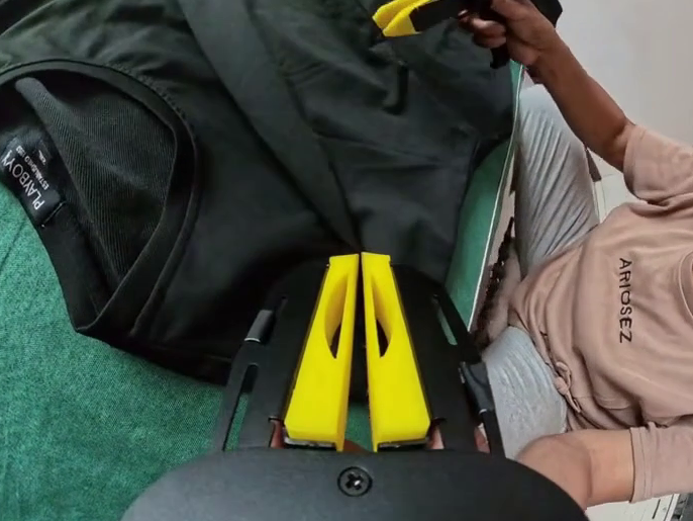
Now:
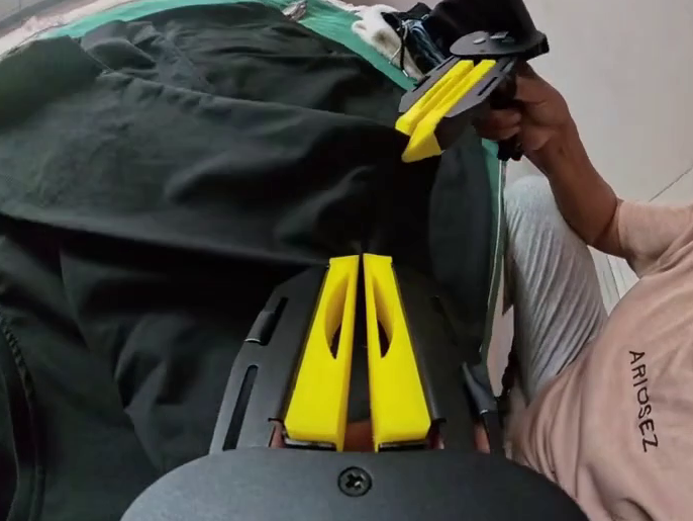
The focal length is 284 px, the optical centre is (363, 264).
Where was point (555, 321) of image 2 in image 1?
[543, 189]
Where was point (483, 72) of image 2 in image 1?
moved
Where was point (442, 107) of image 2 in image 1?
moved
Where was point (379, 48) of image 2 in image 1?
out of view
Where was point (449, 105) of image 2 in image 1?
moved
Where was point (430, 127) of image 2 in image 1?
moved
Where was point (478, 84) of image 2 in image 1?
moved
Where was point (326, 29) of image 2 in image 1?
out of view
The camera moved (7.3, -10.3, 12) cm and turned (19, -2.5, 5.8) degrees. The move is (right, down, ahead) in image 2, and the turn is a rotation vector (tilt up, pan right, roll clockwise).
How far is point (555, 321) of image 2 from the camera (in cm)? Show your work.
Same point in image 1: (543, 189)
Lens distortion: too large to triangulate
Depth by eye ≈ 36.1 cm
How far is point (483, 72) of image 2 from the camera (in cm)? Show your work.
Same point in image 1: it moved, so can't triangulate
Depth by eye ≈ 17.6 cm
